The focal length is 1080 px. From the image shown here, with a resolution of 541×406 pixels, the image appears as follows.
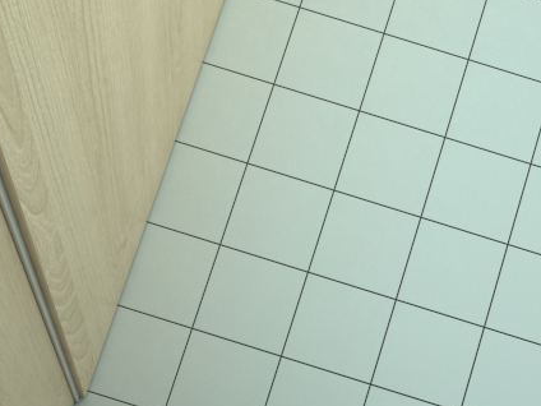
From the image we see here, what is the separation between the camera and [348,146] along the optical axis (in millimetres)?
4119

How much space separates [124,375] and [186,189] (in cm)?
72

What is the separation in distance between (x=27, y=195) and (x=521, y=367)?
6.76 feet

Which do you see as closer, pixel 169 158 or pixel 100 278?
pixel 100 278

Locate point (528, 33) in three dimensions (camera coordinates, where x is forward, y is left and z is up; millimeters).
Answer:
(4369, -946, 584)

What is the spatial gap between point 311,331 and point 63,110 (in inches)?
61.3

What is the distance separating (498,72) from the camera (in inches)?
169

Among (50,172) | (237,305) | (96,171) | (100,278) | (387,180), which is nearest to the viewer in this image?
(50,172)

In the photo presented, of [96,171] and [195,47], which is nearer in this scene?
[96,171]

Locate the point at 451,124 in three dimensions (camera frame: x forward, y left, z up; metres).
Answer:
(4.18, -0.65, 0.26)

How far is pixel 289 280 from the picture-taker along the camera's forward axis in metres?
3.88

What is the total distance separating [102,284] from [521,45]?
1.88 metres

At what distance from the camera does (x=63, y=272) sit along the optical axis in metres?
2.87

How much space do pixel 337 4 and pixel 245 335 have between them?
1316mm

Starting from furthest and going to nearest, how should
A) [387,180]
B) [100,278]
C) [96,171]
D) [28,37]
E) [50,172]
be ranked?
[387,180] > [100,278] > [96,171] > [50,172] > [28,37]

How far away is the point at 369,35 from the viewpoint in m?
4.32

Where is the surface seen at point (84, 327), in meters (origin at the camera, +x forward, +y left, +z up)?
(3.33, 0.57, -0.37)

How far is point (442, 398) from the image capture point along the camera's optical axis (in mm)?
3730

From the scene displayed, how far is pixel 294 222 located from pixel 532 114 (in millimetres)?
975

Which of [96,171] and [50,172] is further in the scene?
[96,171]

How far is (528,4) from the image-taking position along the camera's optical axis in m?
4.42

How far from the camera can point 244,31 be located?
4.29 meters

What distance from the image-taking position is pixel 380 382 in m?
3.74
